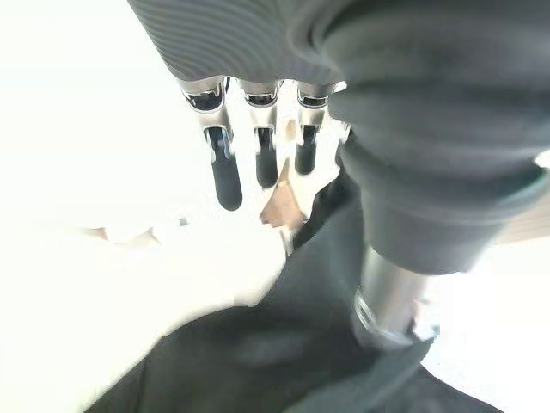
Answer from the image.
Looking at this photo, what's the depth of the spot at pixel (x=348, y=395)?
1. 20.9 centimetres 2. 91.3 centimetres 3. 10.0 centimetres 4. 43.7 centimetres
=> 3
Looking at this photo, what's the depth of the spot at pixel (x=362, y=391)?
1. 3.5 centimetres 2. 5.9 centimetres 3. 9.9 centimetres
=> 3
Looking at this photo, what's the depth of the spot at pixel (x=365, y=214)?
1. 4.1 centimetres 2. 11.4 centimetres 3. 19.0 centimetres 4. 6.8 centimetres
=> 4
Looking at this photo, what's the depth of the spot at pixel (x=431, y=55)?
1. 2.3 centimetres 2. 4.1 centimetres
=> 2
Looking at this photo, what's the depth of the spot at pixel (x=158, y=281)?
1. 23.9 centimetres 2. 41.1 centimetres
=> 2
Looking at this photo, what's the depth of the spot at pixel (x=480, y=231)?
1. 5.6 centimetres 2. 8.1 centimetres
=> 1
